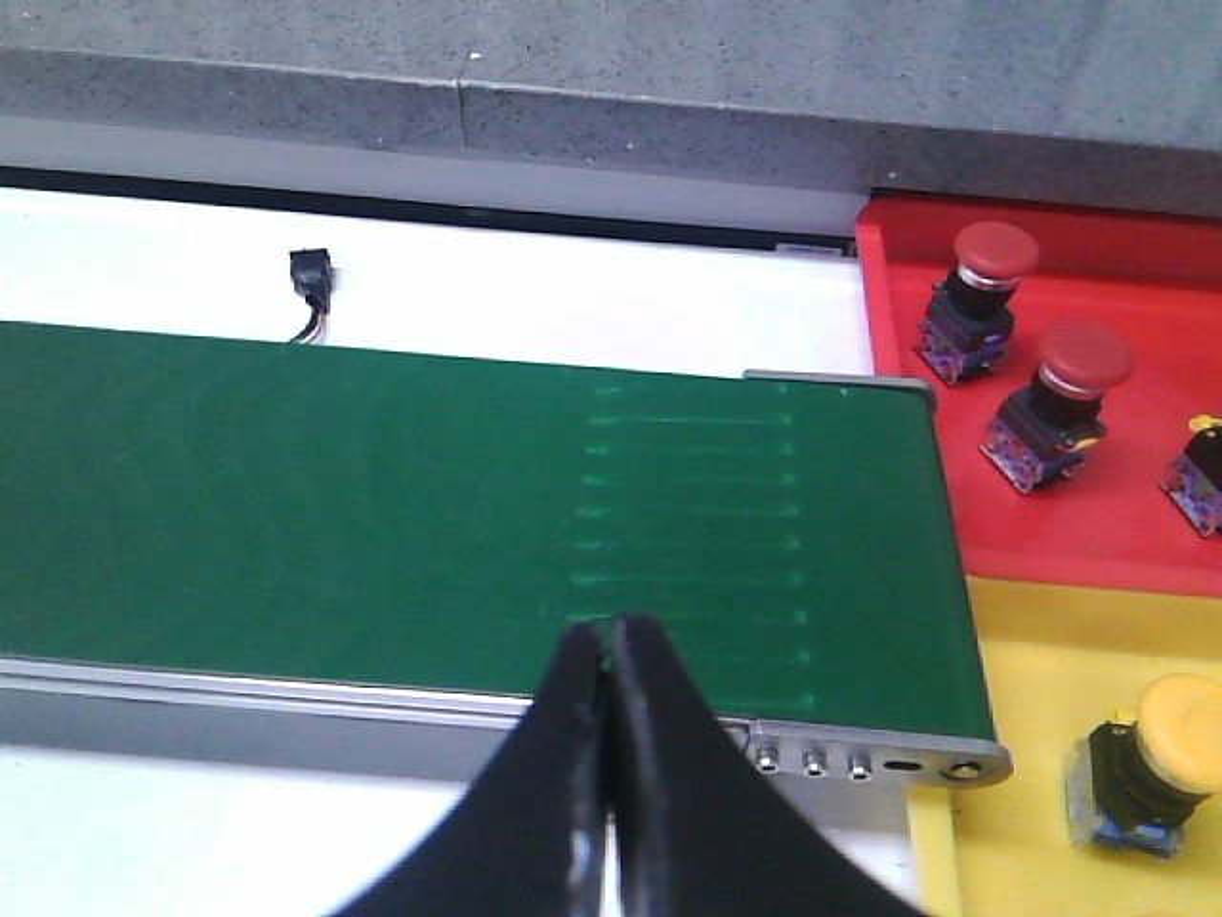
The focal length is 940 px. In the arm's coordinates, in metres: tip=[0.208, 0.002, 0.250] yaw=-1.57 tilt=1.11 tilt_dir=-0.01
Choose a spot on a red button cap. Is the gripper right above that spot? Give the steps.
Red button cap: at (995, 249)
Spot straight below the gripper: below the image
Error right in the image ~ 0.176 m
Error up in the image ~ 0.300 m
Image right, in the arm's axes = (cos(yaw), sin(yaw)) = (cos(-1.57), sin(-1.57)) = (0.001, -1.000)
Image up, in the arm's axes = (-sin(yaw), cos(yaw)) = (1.000, 0.001)
Move = error right * image right + error up * image up = 0.176 * (0.001, -1.000) + 0.300 * (1.000, 0.001) = (0.300, -0.176) m
Target = tip + move = (0.208, 0.002) + (0.300, -0.176) = (0.508, -0.174) m
Distance to move = sqrt(0.300**2 + (-0.176)**2) = 0.348 m
Lined up (within 0.02 m)? 0.348 >= 0.02, so no
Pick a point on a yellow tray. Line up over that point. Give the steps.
Yellow tray: at (1072, 650)
Spot straight below the gripper: below the image
Error right in the image ~ 0.183 m
Error up in the image ~ 0.141 m
Image right, in the arm's axes = (cos(yaw), sin(yaw)) = (cos(-1.57), sin(-1.57)) = (0.001, -1.000)
Image up, in the arm's axes = (-sin(yaw), cos(yaw)) = (1.000, 0.001)
Move = error right * image right + error up * image up = 0.183 * (0.001, -1.000) + 0.141 * (1.000, 0.001) = (0.141, -0.183) m
Target = tip + move = (0.208, 0.002) + (0.141, -0.183) = (0.349, -0.181) m
Distance to move = sqrt(0.141**2 + (-0.183)**2) = 0.231 m
Already lined up (within 0.02 m)? 0.231 >= 0.02, so no
